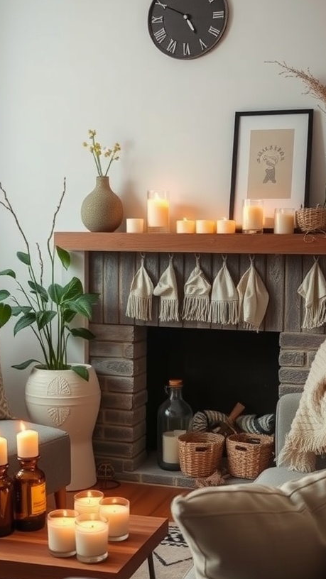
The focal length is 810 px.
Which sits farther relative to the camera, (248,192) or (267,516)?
(248,192)

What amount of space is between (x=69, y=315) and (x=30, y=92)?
1121mm

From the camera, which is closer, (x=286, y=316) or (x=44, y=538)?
(x=44, y=538)

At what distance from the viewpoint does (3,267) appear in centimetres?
398

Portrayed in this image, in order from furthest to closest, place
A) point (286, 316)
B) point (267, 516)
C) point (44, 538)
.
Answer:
point (286, 316) → point (44, 538) → point (267, 516)

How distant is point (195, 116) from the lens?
3639 millimetres

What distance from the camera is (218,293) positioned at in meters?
3.56

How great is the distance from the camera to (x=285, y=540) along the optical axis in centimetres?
115

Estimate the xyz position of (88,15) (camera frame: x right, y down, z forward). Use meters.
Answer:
(-0.35, -1.29, 3.77)

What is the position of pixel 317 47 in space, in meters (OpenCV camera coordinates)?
(0.67, -1.05, 3.46)

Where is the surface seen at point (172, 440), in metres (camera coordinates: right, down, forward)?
(0.05, 0.70, 3.74)

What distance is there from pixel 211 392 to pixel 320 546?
2.75m

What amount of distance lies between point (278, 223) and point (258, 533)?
7.72ft

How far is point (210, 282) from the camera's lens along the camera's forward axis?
363 centimetres

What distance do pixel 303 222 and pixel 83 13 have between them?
1475 millimetres

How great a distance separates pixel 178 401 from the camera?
3.77m

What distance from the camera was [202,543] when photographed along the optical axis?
112 centimetres

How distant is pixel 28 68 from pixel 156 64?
651mm

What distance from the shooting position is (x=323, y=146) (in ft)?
11.4

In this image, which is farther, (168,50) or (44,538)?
(168,50)

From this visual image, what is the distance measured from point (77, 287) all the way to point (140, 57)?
1.11m

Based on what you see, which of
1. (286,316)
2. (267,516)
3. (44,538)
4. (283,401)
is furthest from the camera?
(286,316)

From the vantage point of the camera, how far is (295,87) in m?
3.49
